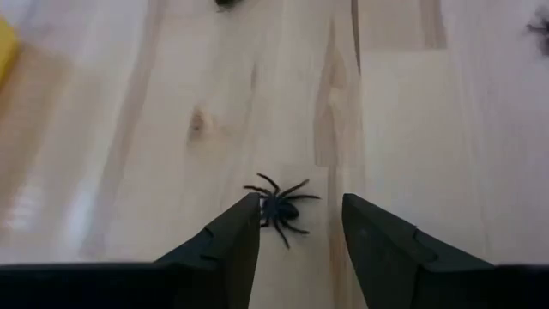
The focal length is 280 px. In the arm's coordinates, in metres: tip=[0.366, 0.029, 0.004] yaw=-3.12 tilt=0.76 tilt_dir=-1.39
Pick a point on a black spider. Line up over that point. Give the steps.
Black spider: at (279, 206)
Going straight down, the gripper lands at: (304, 211)
Gap right in the image: about -0.011 m
Gap up in the image: about 0.003 m
Image right, in the arm's axes = (cos(yaw), sin(yaw)) = (cos(-3.12), sin(-3.12)) = (-1.000, -0.022)
Image up, in the arm's axes = (-sin(yaw), cos(yaw)) = (0.022, -1.000)
Move = gap right * image right + gap up * image up = -0.011 * (-1.000, -0.022) + 0.003 * (0.022, -1.000) = (0.011, -0.003) m
Goal = tip + move = (0.366, 0.029) + (0.011, -0.003) = (0.377, 0.026) m
Distance to move = sqrt(0.011^2 + (-0.003)^2) = 0.011 m
Already lined up (within 0.02 m)? 0.011 < 0.02, so yes
